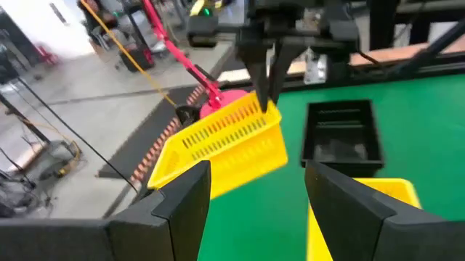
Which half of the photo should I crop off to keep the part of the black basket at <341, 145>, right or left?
Left
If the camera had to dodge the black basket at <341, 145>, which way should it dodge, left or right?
Left
